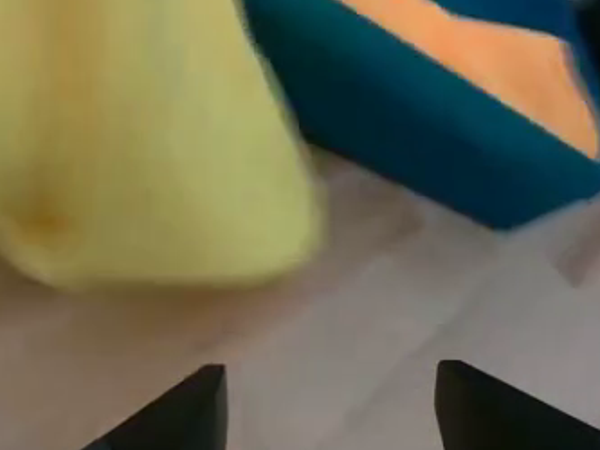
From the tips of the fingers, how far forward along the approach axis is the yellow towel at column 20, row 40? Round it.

Approximately 3 centimetres.

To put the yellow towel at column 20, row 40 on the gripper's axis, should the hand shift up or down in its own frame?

Up.

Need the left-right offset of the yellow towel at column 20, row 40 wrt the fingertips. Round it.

Left by 6 centimetres.

